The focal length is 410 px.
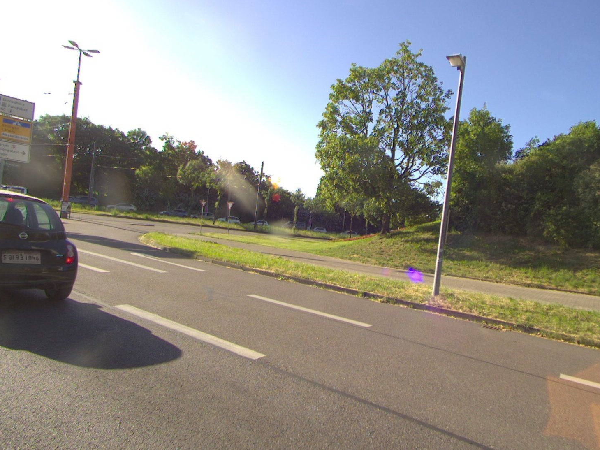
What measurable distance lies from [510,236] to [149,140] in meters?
72.6

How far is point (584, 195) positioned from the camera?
1752 cm

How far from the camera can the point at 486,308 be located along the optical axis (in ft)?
31.1

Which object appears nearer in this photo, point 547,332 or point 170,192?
point 547,332

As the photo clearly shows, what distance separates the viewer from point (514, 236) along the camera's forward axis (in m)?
19.6

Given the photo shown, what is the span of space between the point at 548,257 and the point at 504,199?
15.3 ft

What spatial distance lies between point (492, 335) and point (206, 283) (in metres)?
6.51

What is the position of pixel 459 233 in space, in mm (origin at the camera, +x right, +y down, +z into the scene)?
(8841, 450, 21800)

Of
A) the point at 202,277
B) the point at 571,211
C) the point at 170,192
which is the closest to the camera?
the point at 202,277

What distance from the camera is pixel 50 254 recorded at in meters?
5.98

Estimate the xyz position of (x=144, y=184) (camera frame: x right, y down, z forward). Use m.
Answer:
(-28.16, -7.03, 76.46)

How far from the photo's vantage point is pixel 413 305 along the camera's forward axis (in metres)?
9.84

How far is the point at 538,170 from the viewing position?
64.7 ft

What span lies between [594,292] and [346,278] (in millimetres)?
8778

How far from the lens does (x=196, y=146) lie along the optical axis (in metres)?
82.1

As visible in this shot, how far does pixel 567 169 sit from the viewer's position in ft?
63.9

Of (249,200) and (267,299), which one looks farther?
(249,200)

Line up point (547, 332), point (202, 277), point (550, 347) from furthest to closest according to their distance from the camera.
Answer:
point (202, 277), point (547, 332), point (550, 347)

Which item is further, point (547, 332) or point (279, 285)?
point (279, 285)

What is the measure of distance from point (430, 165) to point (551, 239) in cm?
770

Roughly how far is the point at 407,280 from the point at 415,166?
1410cm

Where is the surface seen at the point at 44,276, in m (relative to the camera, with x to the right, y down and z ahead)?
(-3.52, 0.69, 5.87)

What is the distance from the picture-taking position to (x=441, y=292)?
427 inches
